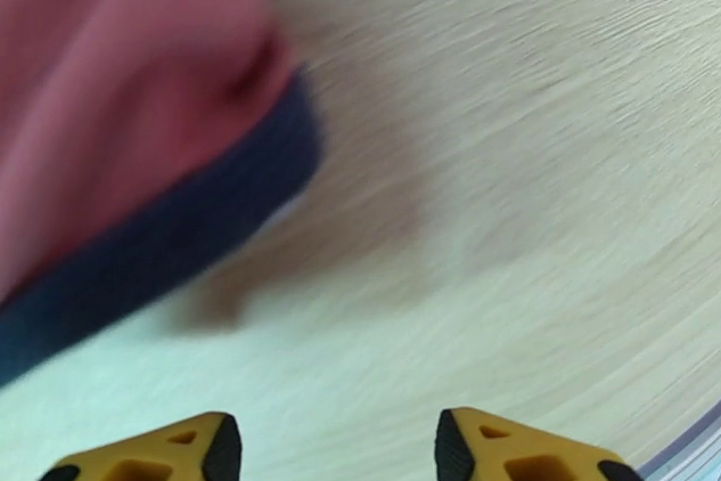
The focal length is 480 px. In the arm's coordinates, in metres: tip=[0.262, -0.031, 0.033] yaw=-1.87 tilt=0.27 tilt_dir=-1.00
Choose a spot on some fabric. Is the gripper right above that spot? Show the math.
Fabric: at (83, 81)
Where the gripper would land: (320, 359)
Error right in the image ≈ -0.047 m
Error up in the image ≈ 0.071 m
Image right, in the arm's axes = (cos(yaw), sin(yaw)) = (cos(-1.87), sin(-1.87)) = (-0.295, -0.956)
Image up, in the arm's axes = (-sin(yaw), cos(yaw)) = (0.956, -0.295)
Move = error right × image right + error up × image up = -0.047 × (-0.295, -0.956) + 0.071 × (0.956, -0.295) = (0.082, 0.024) m
Target = tip + move = (0.262, -0.031) + (0.082, 0.024) = (0.344, -0.007) m
Length of the move = √(0.082² + 0.024²) = 0.085 m
Lined up (within 0.02 m)? 0.085 ≥ 0.02, so no
